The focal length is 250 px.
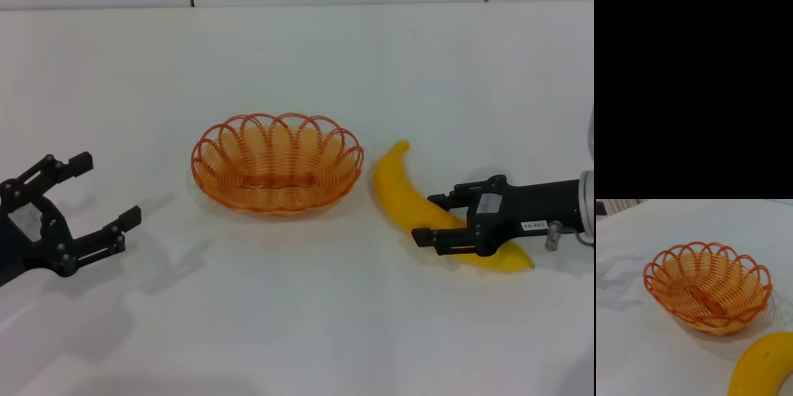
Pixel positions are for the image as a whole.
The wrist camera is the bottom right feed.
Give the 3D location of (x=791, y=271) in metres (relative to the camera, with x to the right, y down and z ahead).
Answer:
(0.144, -0.038, 0.376)

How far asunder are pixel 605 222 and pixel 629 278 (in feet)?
1.060

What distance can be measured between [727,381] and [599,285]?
0.289 meters

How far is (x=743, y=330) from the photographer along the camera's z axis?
31.8 centimetres

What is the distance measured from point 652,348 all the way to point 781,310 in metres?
0.174

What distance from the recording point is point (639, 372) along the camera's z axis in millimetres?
291

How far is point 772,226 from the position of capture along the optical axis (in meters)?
0.483

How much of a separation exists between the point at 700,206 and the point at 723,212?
83 millimetres

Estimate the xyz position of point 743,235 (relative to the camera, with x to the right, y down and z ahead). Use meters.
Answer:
(0.093, -0.119, 0.478)

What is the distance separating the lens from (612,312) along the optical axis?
0.379 metres

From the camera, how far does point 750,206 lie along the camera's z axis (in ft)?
1.864

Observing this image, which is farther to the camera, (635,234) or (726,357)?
(635,234)

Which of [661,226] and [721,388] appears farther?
[661,226]

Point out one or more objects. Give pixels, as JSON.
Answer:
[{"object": "basket", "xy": [707, 293]}]

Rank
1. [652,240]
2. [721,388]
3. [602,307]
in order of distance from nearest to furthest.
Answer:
[721,388]
[602,307]
[652,240]

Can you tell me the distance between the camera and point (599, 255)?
0.521 meters

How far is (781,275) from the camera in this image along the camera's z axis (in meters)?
0.375

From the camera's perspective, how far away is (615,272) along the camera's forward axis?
459 mm
